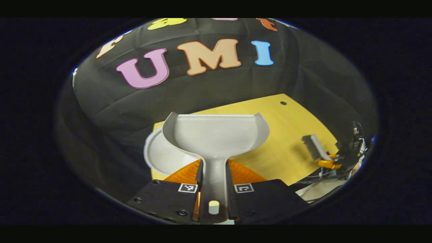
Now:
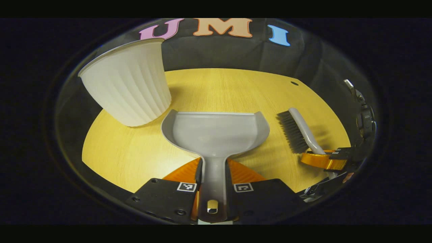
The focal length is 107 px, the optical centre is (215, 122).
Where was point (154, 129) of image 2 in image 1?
hidden
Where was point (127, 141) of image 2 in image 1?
hidden
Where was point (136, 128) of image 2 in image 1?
hidden
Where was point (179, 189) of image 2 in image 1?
on the gripper
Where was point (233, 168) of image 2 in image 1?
on the gripper
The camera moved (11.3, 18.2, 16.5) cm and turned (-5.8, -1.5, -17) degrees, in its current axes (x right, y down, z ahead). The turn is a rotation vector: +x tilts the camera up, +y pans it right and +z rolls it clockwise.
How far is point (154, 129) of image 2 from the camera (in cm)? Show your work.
Same point in image 1: hidden, so can't triangulate
Estimated depth ≈ 19.3 cm
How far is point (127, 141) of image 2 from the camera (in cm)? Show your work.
Same point in image 1: hidden, so can't triangulate
Estimated depth ≈ 16.6 cm
